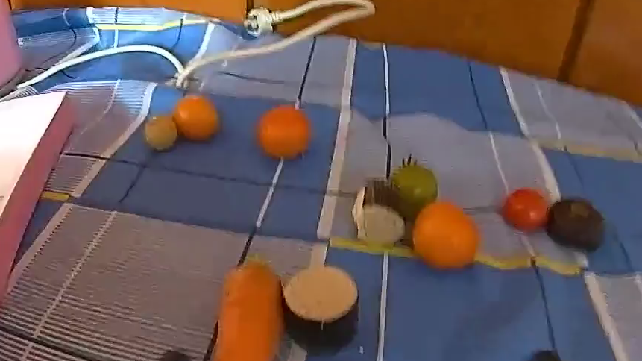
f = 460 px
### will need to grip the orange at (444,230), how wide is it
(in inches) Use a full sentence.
The orange at (444,230) is roughly 1.5 in across.

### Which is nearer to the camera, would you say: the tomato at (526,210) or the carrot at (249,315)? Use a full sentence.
Comparing the tomato at (526,210) and the carrot at (249,315), the smaller distance from the camera belongs to the carrot.

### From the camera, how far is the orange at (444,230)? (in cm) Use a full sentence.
The camera is separated from the orange at (444,230) by 24.7 cm.

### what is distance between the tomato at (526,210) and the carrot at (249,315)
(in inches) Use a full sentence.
The Euclidean distance from the tomato at (526,210) to the carrot at (249,315) measures 7.4 in.

